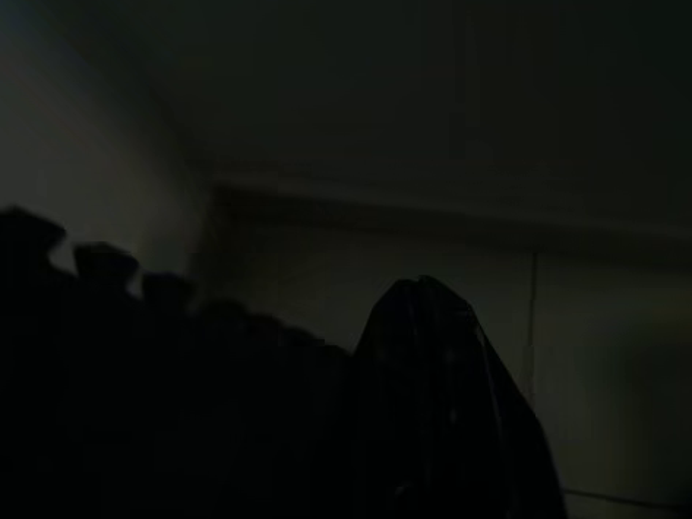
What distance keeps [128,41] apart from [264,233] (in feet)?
1.216

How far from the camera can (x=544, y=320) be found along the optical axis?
69.1 cm

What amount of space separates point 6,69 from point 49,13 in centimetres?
4.8

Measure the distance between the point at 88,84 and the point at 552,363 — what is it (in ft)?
1.822

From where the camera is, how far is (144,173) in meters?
0.521

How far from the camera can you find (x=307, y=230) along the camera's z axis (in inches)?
30.69

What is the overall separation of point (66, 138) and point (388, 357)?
0.387 m

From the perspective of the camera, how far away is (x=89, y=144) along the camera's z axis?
1.419 feet

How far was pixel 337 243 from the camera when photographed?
77.0cm

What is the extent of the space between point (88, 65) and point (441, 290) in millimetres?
389

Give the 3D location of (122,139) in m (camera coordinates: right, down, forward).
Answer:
(-0.180, -0.097, 0.472)

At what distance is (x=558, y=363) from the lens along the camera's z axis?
26.70 inches

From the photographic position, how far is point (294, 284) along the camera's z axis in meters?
0.766

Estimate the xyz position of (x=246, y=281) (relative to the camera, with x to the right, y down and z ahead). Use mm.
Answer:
(-129, 28, 772)

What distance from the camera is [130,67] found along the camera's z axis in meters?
0.456

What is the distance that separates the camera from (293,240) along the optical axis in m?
0.778

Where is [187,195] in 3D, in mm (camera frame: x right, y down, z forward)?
(-173, -71, 646)
